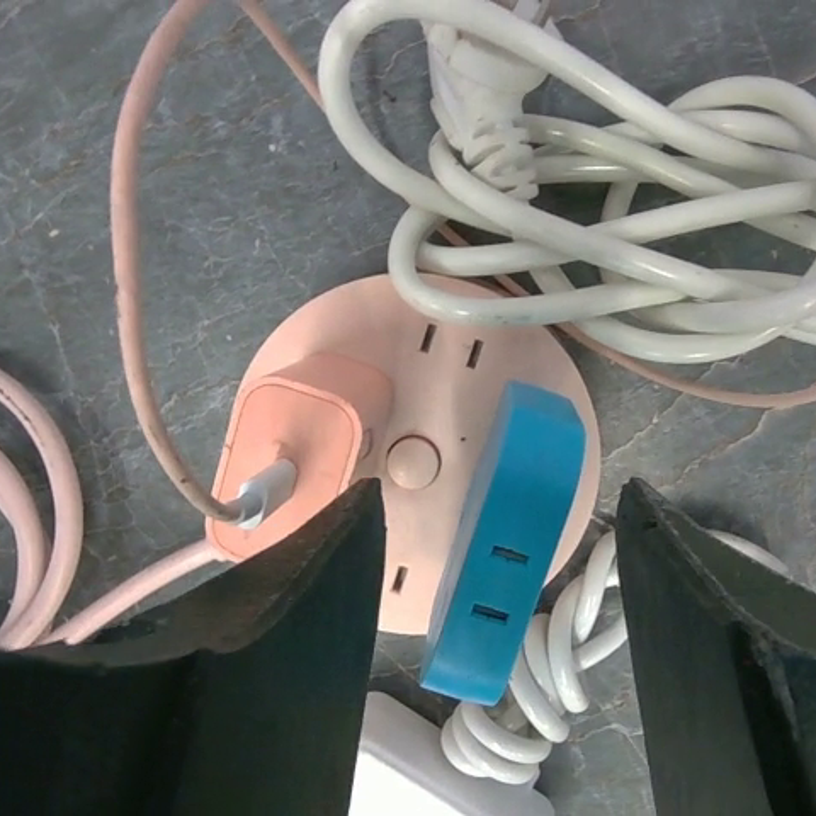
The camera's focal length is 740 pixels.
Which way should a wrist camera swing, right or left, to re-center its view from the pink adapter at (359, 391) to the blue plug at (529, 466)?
right
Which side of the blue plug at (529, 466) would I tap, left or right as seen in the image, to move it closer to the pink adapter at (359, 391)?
right
